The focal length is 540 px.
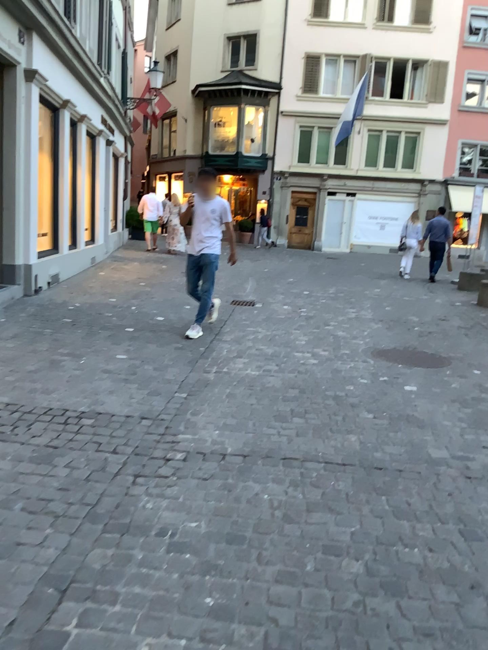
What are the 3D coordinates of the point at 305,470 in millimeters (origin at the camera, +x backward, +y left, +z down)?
(-2807, -321, 788)

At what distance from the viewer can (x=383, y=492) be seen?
261 centimetres

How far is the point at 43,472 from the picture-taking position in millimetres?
2629

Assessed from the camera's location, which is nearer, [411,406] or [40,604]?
[40,604]

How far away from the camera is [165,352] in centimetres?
489

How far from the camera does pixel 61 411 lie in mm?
3395

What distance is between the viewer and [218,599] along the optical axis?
72.4 inches

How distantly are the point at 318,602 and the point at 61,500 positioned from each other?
121cm

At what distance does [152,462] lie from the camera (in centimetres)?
283

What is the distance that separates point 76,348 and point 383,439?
2807mm

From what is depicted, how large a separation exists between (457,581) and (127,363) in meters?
3.12

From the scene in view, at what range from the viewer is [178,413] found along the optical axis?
3523 mm

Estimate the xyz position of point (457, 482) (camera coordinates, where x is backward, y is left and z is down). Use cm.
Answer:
(-275, -109, 84)

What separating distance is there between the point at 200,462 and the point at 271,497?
50 centimetres

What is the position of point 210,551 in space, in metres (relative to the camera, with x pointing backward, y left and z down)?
(-2.10, 0.12, 0.91)

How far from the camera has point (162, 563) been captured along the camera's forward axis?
2.02 m

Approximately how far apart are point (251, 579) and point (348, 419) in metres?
1.75

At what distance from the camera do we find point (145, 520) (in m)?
2.29

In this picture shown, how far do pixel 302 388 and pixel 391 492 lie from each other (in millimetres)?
1574
